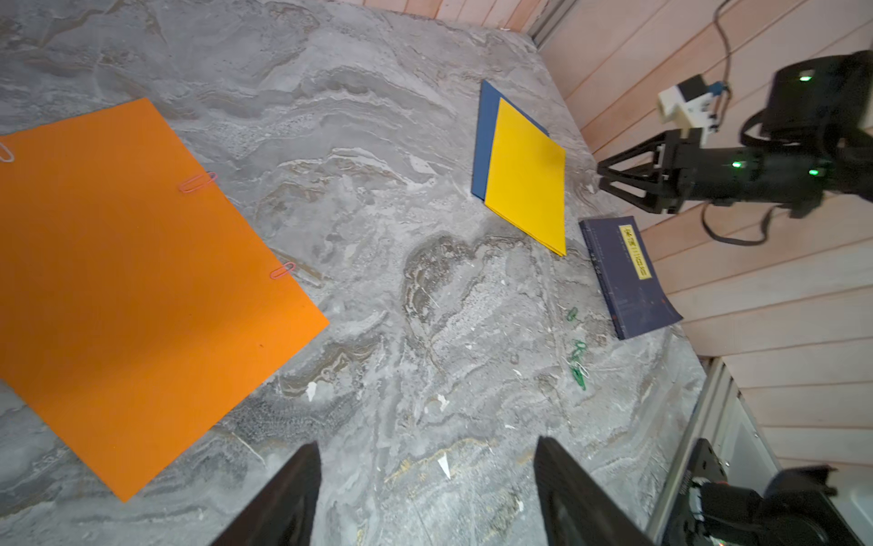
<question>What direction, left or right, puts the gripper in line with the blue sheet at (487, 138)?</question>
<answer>right</answer>
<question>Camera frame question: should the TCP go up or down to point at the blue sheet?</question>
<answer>up</answer>
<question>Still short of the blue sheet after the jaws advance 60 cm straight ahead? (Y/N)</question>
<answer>N</answer>
